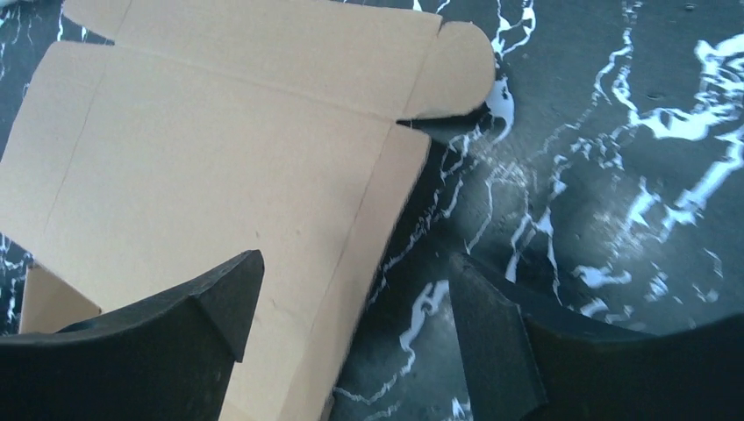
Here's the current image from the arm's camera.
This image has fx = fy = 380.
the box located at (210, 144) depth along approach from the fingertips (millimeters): 107
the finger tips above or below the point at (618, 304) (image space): above
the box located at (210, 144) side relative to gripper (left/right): left
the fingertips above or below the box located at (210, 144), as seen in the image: below
